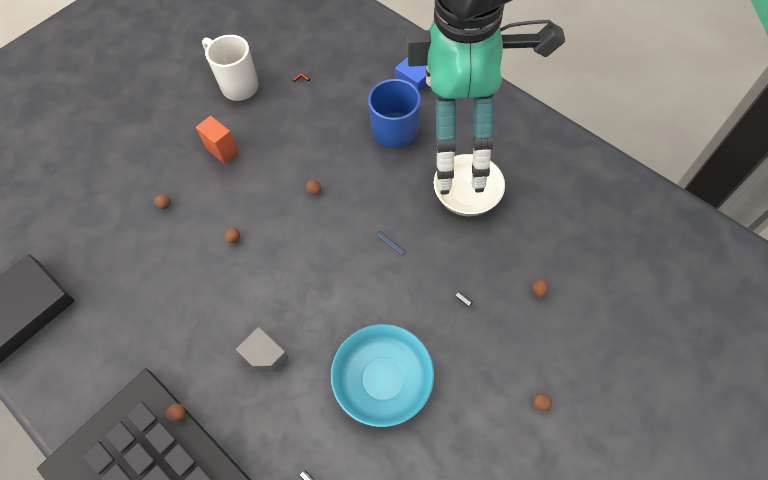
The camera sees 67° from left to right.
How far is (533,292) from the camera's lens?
772 mm

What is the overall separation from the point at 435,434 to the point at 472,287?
0.651 feet

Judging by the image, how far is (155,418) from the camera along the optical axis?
66.8cm

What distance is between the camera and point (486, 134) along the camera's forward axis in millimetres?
568

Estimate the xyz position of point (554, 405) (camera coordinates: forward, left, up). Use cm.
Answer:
(71.1, -20.8, -20.2)

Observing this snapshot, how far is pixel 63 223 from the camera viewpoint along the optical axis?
85.1 centimetres

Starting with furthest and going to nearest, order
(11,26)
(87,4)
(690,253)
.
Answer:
1. (11,26)
2. (87,4)
3. (690,253)

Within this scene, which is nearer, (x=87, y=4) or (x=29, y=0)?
(x=87, y=4)

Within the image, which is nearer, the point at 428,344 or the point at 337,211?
the point at 428,344

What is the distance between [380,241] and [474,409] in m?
0.260

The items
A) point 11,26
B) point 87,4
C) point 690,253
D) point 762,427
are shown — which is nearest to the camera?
point 762,427

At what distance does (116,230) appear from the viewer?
2.764 ft

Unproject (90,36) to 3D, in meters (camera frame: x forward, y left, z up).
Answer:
(1.024, 0.516, 0.358)

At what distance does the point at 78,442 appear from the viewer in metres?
0.691

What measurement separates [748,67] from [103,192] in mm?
1979

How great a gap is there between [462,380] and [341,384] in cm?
15.1

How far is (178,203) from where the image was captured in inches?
33.88

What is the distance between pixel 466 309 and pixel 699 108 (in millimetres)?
1474

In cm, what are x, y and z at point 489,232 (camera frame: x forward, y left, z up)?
(82.3, -14.9, 1.1)

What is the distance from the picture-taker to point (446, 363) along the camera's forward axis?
2.424ft

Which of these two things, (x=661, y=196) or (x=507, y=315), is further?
(x=661, y=196)

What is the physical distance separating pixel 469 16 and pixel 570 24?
1.752 m

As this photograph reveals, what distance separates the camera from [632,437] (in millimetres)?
692
